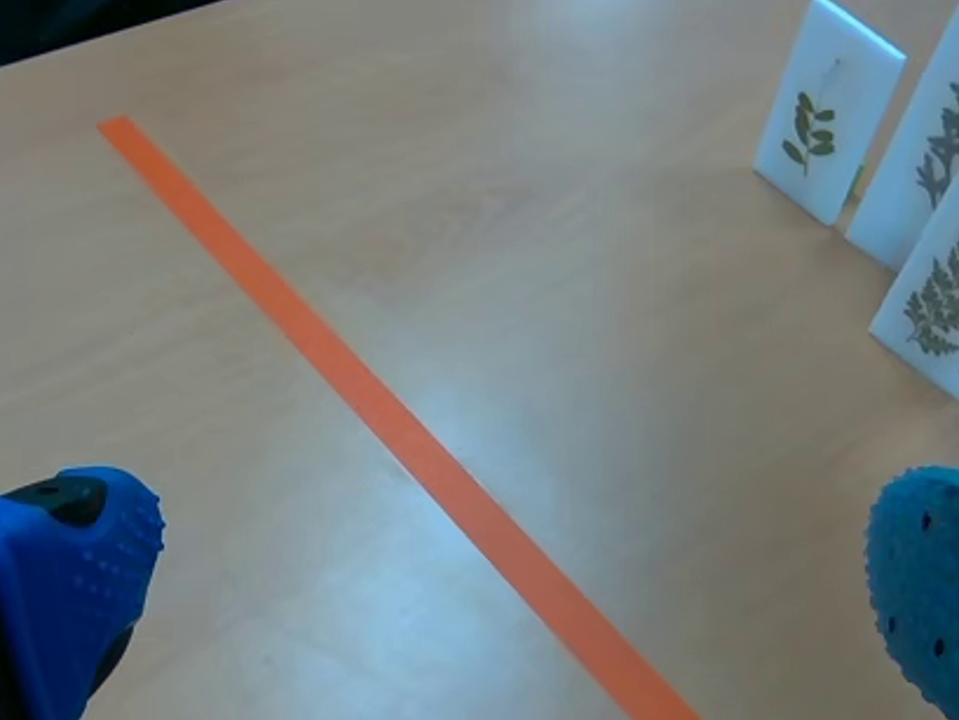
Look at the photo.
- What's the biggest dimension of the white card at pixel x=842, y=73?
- 8.8 cm
